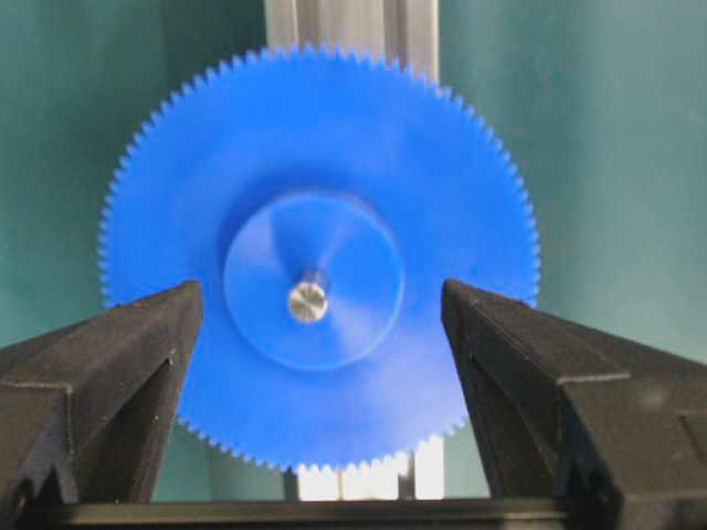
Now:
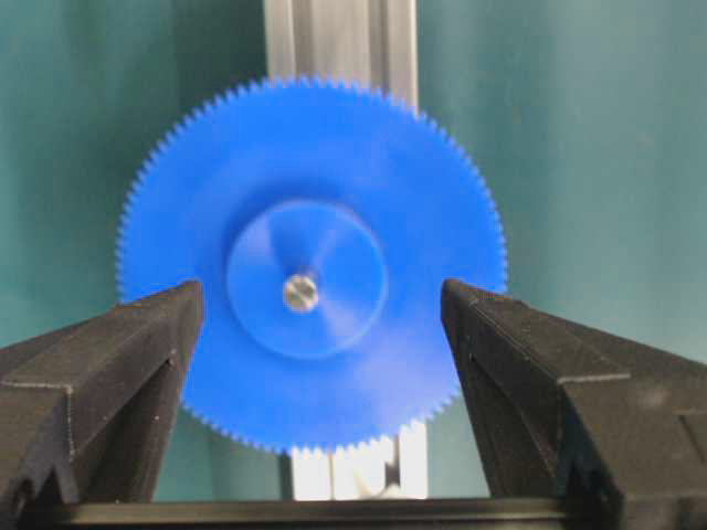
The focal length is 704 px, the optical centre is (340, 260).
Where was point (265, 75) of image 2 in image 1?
[264, 43]
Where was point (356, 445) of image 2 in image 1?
[368, 463]
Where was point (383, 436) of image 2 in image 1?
[399, 453]
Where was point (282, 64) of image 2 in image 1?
[284, 32]
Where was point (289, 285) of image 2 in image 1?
[295, 292]
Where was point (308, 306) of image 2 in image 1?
[317, 315]
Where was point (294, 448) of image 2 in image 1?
[300, 466]
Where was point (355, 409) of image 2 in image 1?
[367, 424]
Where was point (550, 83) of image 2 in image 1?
[590, 53]
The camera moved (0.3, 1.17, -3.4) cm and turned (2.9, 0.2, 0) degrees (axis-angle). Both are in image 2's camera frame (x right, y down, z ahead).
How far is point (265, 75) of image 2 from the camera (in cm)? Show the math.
Match in image 1: (264, 43)
Lens distortion: small
With the camera's turn undone = (264, 43) rotated by (-2.9, -0.2, 0) degrees = (263, 81)
Disparity in y = 81 − 75 = 6 px, too small to triangulate
Depth by eye ≈ 30.5 cm
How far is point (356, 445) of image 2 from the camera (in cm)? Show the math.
Match in image 1: (368, 463)
Lens distortion: small
With the camera's turn undone = (368, 463) rotated by (-2.9, -0.2, 0) degrees = (366, 502)
Disparity in y = 502 − 445 = 57 px
Pixels from centre = 502 − 260 = 242 px
Depth = (focal length × move down − pixels from centre × move ahead) / disparity = (704 × 1.17 − 242 × (-3.4)) / 57 = (823.68 − (-822.8)) / 57 = 1646.48 / 57 = 28.9 cm
